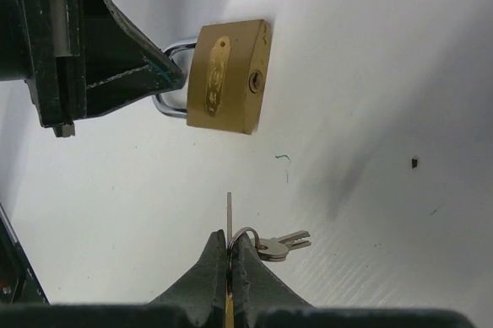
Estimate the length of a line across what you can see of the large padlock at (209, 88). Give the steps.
Physical size ≈ 6.4 cm
Edges: (204, 127), (218, 25)
Size in pixels = sqrt((218 - 204)^2 + (127 - 25)^2) = 103 px
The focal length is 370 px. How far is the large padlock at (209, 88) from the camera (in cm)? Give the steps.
Depth = focal length * physical size / size in pixels = 370 * 6.4 / 103 = 23.0 cm
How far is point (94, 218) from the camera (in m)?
0.352
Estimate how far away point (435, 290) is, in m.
0.165
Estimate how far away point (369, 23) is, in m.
0.183
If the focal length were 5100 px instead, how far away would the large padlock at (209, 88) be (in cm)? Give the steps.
Depth = focal length * physical size / size in pixels = 5100 * 6.4 / 103 = 316.9 cm
